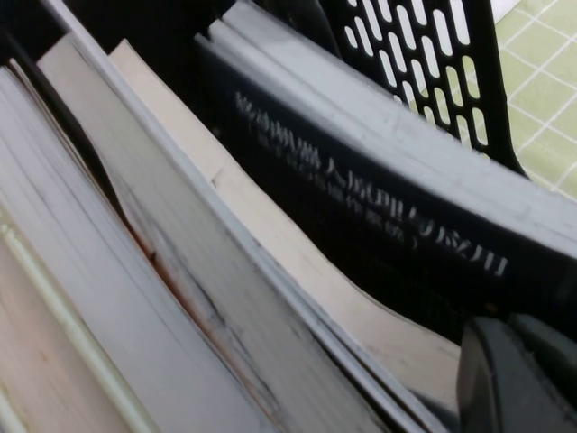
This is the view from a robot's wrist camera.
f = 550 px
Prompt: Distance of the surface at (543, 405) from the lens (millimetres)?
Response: about 86 mm

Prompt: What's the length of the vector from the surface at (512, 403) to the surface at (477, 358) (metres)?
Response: about 0.015 m

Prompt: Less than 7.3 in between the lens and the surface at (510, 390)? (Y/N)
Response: Y

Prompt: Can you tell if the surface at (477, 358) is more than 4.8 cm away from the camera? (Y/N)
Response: Y

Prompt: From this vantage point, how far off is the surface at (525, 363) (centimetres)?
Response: about 9.6 cm

